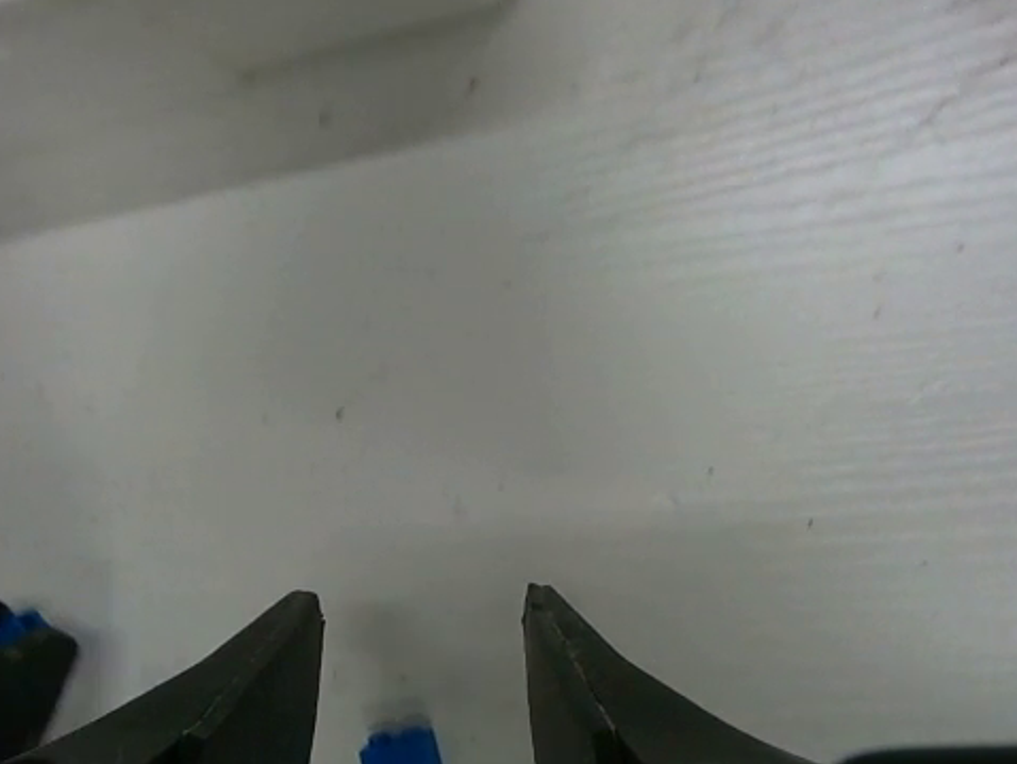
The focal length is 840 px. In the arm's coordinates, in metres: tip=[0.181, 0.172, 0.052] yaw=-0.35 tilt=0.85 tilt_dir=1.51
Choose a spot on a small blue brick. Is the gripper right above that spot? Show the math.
Small blue brick: at (401, 758)
Where the gripper would land: (474, 576)
Gap right in the picture ≈ -0.016 m
Gap up in the picture ≈ -0.040 m
Picture right, in the arm's axes = (cos(yaw), sin(yaw)) = (cos(-0.35), sin(-0.35)) = (0.939, -0.343)
Picture up, in the arm's axes = (-sin(yaw), cos(yaw)) = (0.343, 0.939)
Move = gap right × picture right + gap up × picture up = -0.016 × (0.939, -0.343) + (-0.040) × (0.343, 0.939) = (-0.029, -0.032) m
Target = tip + move = (0.181, 0.172) + (-0.029, -0.032) = (0.152, 0.140) m
Length of the move = √((-0.029)² + (-0.032)²) = 0.043 m
Lined up (within 0.02 m)? 0.043 ≥ 0.02, so no
